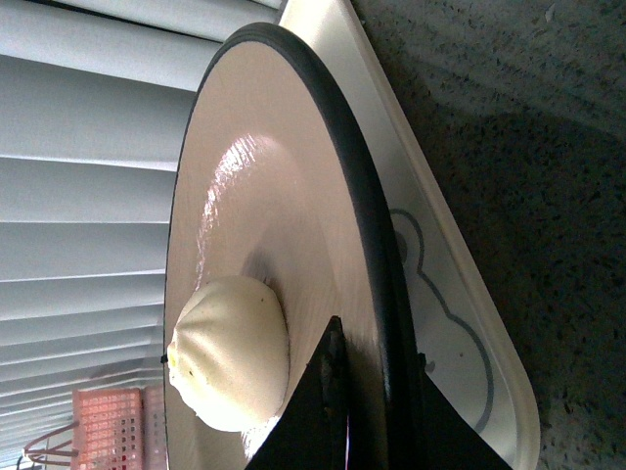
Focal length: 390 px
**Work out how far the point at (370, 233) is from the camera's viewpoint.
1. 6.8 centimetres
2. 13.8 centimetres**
1

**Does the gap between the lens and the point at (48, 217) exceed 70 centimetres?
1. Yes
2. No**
2

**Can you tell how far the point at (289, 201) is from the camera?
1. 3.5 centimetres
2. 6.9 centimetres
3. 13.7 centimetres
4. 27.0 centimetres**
3

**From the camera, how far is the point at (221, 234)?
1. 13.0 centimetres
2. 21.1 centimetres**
2

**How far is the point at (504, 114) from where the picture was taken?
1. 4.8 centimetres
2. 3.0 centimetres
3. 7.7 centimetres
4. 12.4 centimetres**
4

